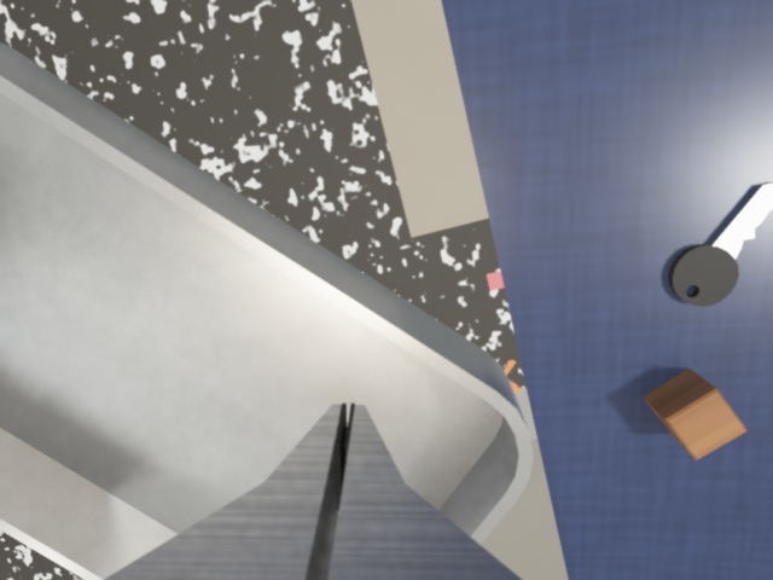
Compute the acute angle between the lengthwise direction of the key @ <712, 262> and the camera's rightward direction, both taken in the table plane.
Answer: 66°.
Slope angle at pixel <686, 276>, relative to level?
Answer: 0°.
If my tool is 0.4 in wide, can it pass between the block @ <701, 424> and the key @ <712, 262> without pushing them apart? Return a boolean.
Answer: True
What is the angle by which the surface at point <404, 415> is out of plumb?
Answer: 90°.
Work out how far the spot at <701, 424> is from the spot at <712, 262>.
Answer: 1.9 in.
